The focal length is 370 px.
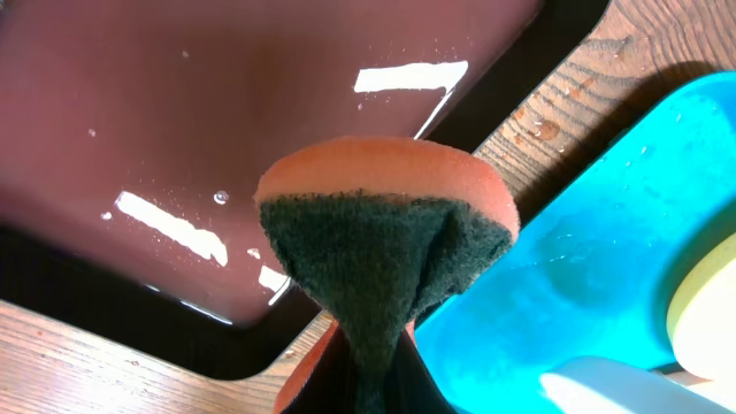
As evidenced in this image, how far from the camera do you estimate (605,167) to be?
0.225 metres

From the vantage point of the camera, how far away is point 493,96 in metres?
0.172

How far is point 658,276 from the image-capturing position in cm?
27.8

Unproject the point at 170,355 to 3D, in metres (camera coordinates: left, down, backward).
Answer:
(0.105, 0.078, -0.196)

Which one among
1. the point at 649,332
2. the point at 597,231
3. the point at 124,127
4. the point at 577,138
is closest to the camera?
the point at 124,127

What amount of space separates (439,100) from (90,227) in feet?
0.632

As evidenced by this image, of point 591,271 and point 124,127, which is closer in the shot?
point 124,127

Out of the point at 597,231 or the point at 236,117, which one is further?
the point at 597,231

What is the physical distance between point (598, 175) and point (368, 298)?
21.5cm

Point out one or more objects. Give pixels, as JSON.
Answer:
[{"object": "orange sponge", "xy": [385, 248]}]

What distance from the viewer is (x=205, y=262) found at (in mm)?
212

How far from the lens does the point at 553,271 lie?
0.849 feet

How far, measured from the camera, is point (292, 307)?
21.7 centimetres

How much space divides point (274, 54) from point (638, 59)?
193mm

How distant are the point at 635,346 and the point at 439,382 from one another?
17.1cm

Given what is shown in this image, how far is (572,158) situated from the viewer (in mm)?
223

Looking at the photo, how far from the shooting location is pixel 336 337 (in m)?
0.081

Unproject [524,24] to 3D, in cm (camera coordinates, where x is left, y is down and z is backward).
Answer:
(-7.4, -8.8, -17.7)
